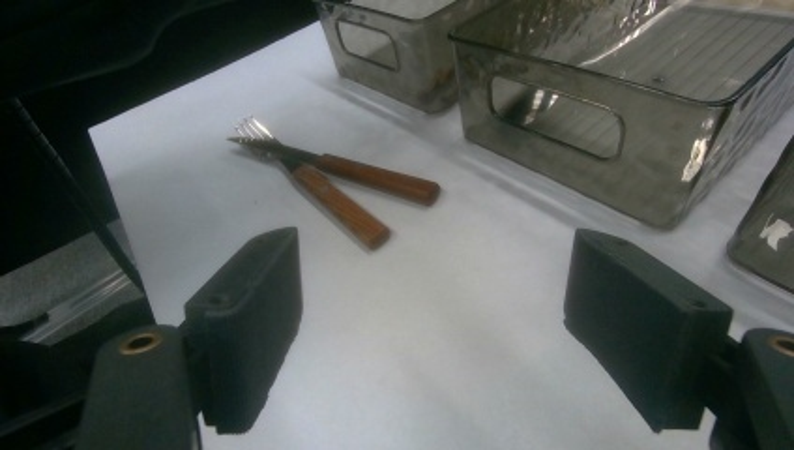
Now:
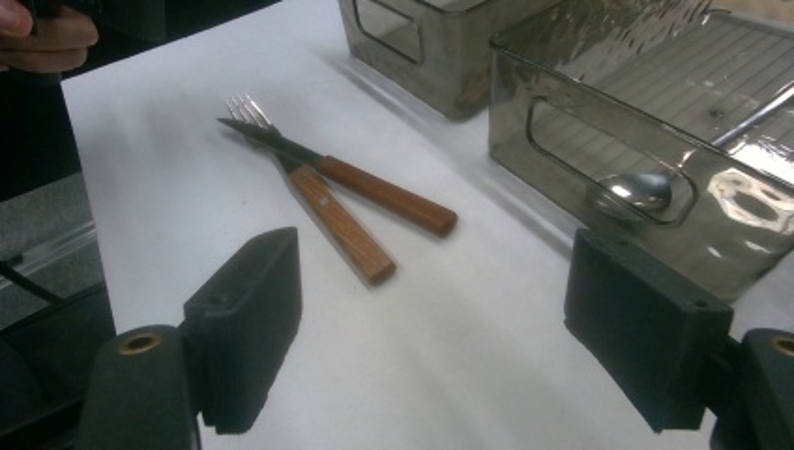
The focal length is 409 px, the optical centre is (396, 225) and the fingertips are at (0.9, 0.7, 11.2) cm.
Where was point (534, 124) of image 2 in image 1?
[495, 98]
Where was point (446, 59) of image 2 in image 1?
[418, 61]
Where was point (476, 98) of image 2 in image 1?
[449, 92]
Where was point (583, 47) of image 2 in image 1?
[535, 39]
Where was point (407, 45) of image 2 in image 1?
[385, 57]
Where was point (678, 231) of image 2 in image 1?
[619, 164]
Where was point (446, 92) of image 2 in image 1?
[422, 91]
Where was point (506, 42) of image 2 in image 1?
[462, 34]
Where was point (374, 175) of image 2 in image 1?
[366, 164]
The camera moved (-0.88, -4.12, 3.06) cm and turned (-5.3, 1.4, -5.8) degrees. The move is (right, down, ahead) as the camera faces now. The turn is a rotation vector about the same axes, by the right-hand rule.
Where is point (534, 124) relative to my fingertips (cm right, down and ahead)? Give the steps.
Match in image 1: (495, 98)
Lens distortion: small
Without the rotation = (495, 98) rotated by (5.3, -1.4, 5.8) degrees = (502, 67)
Shift in y = 67 − 124 = -57 px
Pixels from centre = 67 − 225 = -158 px
Depth = (focal length × move down − pixels from centre × move ahead) ÷ shift = (409 × (-4.12) − (-158) × 3.06) ÷ (-57) = (-1685.08 − (-483.48)) ÷ (-57) = -1201.6 ÷ (-57) = 21.1 cm
Right of the camera = (x − centre x) × depth ÷ focal length = (534 − 396) × 21.1 ÷ 409 = 7.1 cm
Down from the camera = (y − centre y) × depth ÷ focal length = (124 − 225) × 21.1 ÷ 409 = -5.2 cm
From the fingertips = (right, down, depth) − fingertips = (7.1, -5.2, 21.1) − (0.9, 0.7, 11.2) = (6.2, -5.9, 9.9) cm
Between the fingers? no
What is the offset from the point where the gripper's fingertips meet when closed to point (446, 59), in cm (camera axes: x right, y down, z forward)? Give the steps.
Match in image 1: (418, 61)
Lens distortion: small
Without the rotation = (418, 61) rotated by (5.3, -1.4, 5.8) degrees = (428, 18)
Shift in y = 18 − 59 = -41 px
Pixels from centre = 18 − 225 = -207 px
Depth = (focal length × move down − pixels from centre × move ahead) ÷ shift = (409 × (-4.12) − (-207) × 3.06) ÷ (-41) = (-1685.08 − (-633.42)) ÷ (-41) = -1051.66 ÷ (-41) = 25.7 cm
Right of the camera = (x − centre x) × depth ÷ focal length = (446 − 396) × 25.7 ÷ 409 = 3.1 cm
Down from the camera = (y − centre y) × depth ÷ focal length = (59 − 225) × 25.7 ÷ 409 = -10.4 cm
From the fingertips = (right, down, depth) − fingertips = (3.1, -10.4, 25.7) − (0.9, 0.7, 11.2) = (2.2, -11.1, 14.5) cm
Between the fingers? no
